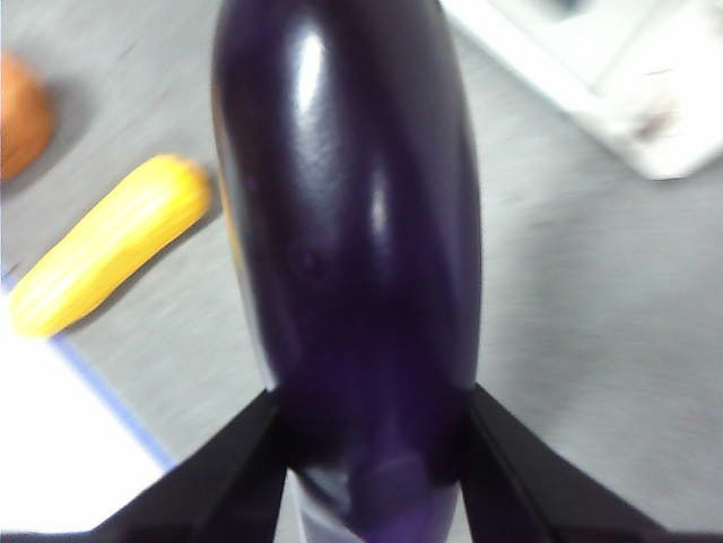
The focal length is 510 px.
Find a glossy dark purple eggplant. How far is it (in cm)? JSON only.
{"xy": [349, 226], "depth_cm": 7.1}
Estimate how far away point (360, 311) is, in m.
0.076
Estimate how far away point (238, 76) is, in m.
0.071
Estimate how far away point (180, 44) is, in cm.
34.9
